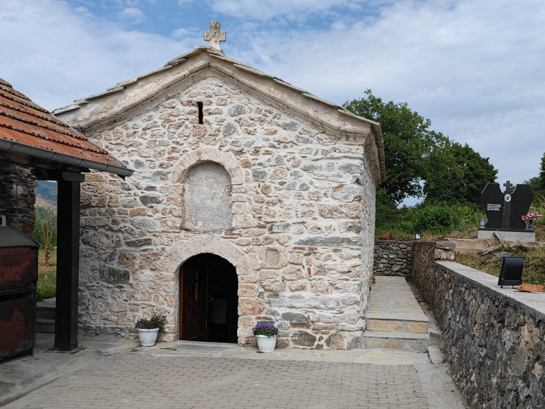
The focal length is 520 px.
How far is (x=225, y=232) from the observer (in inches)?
314

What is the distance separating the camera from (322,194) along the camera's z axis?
25.5 feet

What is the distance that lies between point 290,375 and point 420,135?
2907 cm

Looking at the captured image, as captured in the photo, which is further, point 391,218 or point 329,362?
point 391,218

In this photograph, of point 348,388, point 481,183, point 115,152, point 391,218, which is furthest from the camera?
point 481,183

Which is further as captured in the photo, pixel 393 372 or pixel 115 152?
pixel 115 152

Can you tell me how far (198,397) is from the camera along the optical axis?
220 inches

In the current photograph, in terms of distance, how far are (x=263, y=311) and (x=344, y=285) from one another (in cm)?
128

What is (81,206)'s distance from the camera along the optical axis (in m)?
8.46

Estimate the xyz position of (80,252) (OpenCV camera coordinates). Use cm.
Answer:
(-320, 80, 846)

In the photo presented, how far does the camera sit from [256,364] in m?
6.98

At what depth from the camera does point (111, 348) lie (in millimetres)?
7637

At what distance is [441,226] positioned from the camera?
21088mm

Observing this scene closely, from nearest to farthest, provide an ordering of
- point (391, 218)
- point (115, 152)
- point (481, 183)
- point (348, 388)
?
point (348, 388) → point (115, 152) → point (391, 218) → point (481, 183)

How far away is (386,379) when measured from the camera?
6.42 meters

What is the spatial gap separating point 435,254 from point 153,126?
6.43 metres

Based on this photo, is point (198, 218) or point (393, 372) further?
point (198, 218)

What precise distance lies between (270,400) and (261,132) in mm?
4064

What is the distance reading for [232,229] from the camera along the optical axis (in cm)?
796

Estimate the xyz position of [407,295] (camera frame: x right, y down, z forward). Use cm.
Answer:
(301, 203, 1155)

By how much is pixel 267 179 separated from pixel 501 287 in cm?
413

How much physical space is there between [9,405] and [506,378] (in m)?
4.73

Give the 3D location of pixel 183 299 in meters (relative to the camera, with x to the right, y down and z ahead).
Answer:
(-1.49, 1.58, 8.53)
